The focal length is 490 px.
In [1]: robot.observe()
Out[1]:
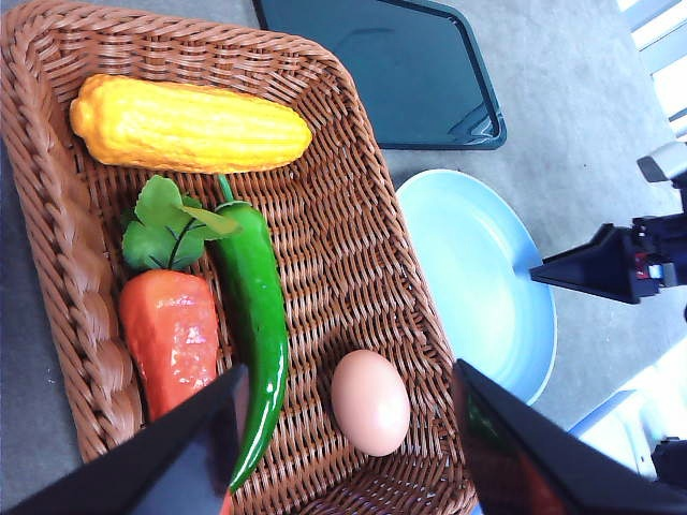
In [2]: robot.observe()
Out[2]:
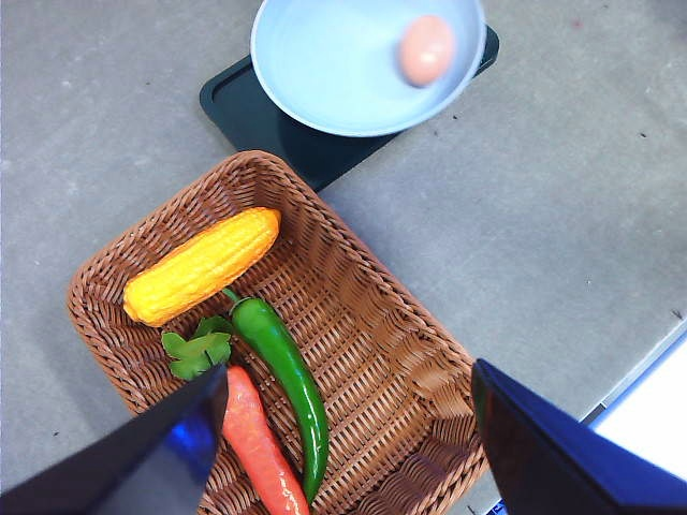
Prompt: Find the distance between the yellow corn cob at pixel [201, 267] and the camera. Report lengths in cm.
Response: Somewhere near 37.3 cm.

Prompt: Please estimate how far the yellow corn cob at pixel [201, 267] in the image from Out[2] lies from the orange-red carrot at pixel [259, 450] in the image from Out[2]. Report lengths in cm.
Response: Around 13.9 cm, point to point.

